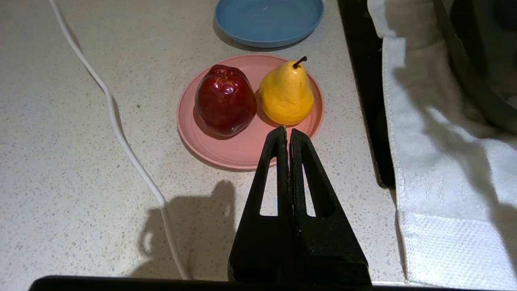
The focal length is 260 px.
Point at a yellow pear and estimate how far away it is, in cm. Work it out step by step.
Location: (284, 91)
Endpoints: (260, 97), (310, 88)
Size in the image = sqrt((310 - 260)^2 + (97 - 88)^2) = 51 px
Real size ≈ 6.2 cm
Depth = focal length * real size / size in the image = 260 * 6.2 / 51 = 31.6 cm
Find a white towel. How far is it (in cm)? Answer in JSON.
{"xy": [455, 154], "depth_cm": 30.7}
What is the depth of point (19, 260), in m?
0.279
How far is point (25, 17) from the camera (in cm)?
52.1
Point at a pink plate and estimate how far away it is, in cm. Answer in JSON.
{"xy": [232, 152], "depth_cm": 32.9}
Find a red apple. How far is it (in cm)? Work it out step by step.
Location: (225, 96)
Endpoints: (207, 73), (244, 127)
Size in the image = sqrt((244 - 207)^2 + (127 - 73)^2) = 65 px
Real size ≈ 7.6 cm
Depth = focal length * real size / size in the image = 260 * 7.6 / 65 = 30.4 cm
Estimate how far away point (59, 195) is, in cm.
31.6
